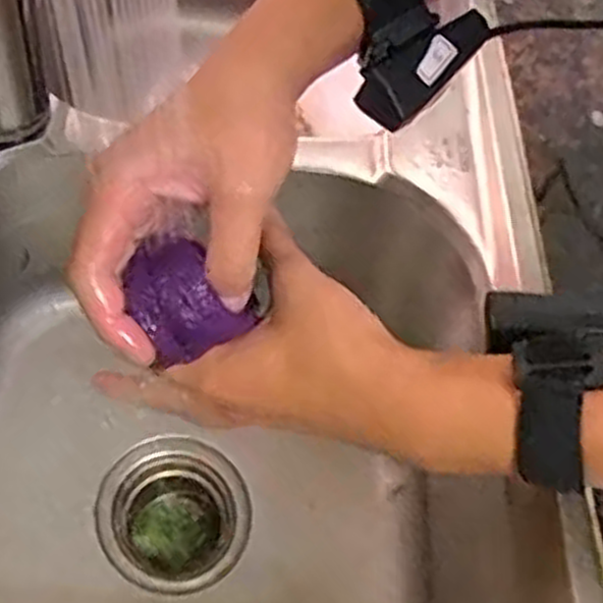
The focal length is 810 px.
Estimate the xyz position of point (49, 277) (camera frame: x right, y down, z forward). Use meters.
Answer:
(-0.207, -0.019, 0.642)

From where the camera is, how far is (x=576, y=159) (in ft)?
1.801

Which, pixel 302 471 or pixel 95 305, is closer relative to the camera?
pixel 95 305

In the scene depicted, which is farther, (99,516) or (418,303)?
(99,516)

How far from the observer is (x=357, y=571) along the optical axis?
572 millimetres

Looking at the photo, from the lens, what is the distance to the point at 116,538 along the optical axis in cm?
58.4

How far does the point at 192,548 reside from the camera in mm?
630

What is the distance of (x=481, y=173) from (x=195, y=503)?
1.085ft

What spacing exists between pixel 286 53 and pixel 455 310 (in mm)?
211

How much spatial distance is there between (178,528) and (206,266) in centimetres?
34.0

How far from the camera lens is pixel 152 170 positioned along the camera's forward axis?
35.0 centimetres

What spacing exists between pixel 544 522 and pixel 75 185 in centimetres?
37.9

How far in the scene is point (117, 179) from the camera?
346mm

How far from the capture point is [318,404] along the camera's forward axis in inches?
15.19

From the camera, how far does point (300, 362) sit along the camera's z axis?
0.391 m

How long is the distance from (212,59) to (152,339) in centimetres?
13.4

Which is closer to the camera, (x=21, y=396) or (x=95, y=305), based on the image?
(x=95, y=305)

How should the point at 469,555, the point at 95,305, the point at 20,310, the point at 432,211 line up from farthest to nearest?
1. the point at 20,310
2. the point at 469,555
3. the point at 432,211
4. the point at 95,305

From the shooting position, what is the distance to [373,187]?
0.547 m

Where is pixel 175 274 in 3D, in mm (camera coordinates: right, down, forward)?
(-57, -12, 358)

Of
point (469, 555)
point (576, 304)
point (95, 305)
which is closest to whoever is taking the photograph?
point (95, 305)

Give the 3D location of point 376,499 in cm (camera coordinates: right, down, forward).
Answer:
(4.8, 13.5, 59.7)

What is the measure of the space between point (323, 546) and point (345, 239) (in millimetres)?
212
